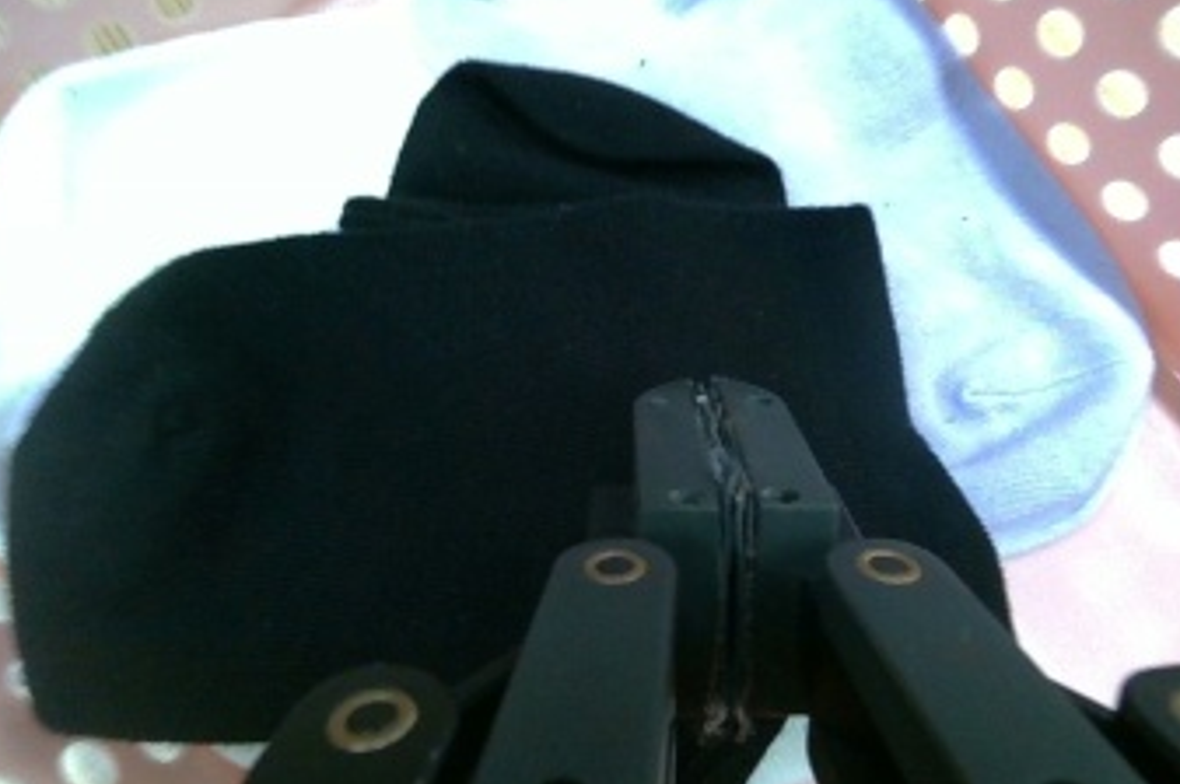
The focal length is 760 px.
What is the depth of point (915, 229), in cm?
15.6
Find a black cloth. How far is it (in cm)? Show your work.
Location: (323, 442)
Opposite edges: (17, 456), (891, 316)
Span in pixels = √((891 - 17)² + (456 - 316)²) = 885 px
Real span ≈ 13.9 cm
Depth = focal length × real span / span in pixels = 760 × 13.9 / 885 = 11.9 cm
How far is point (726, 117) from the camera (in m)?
0.159
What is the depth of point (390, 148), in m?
0.165
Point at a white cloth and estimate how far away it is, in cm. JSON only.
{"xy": [197, 145], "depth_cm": 16.2}
